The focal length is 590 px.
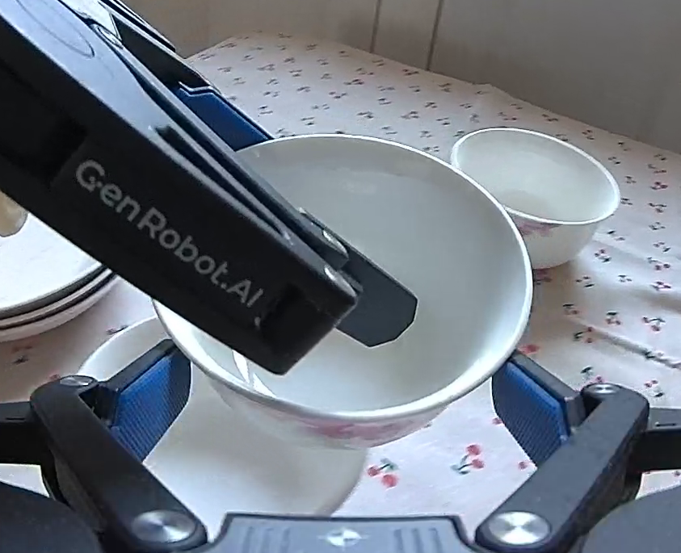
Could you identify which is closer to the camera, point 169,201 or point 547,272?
point 169,201

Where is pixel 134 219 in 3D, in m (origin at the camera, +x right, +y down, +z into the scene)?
(-0.028, -0.007, 0.079)

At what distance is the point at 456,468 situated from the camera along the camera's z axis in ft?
0.88

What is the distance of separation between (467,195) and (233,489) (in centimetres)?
15.7

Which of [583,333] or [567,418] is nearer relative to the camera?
[567,418]

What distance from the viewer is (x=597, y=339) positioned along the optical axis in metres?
0.33

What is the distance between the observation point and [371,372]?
0.18 metres

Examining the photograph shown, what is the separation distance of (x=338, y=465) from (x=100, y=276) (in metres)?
0.14

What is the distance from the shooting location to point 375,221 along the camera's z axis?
0.19m

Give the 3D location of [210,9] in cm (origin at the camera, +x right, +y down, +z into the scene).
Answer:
(-21.5, -43.4, 90.0)

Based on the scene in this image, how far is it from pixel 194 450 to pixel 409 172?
0.511ft

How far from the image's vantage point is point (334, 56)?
605 millimetres

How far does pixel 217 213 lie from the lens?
0.08m

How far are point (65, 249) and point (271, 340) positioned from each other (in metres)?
0.29

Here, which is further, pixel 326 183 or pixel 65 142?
pixel 326 183

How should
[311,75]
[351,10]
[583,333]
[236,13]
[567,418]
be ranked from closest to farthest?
[567,418] < [583,333] < [311,75] < [351,10] < [236,13]

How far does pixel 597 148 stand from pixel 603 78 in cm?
25.7

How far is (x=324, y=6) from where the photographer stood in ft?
2.69

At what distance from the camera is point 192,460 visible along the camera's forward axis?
252 millimetres

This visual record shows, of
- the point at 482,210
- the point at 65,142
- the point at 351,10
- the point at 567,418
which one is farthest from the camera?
the point at 351,10

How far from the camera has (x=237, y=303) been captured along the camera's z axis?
0.303 ft

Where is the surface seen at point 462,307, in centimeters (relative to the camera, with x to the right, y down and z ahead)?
(3.6, 0.9, 17.7)

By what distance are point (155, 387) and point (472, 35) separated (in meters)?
0.76
